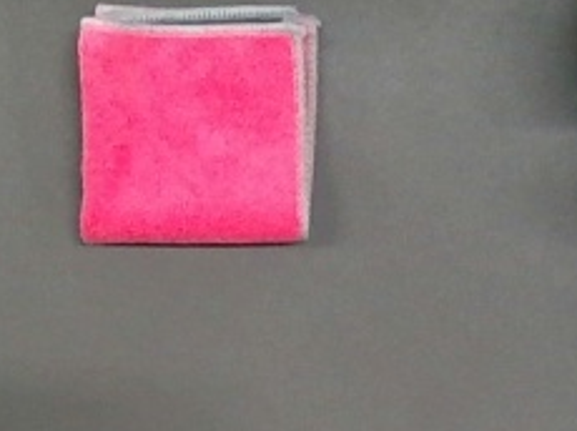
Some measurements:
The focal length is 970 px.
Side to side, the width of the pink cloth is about 12 centimeters.
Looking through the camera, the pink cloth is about 50 centimeters away.
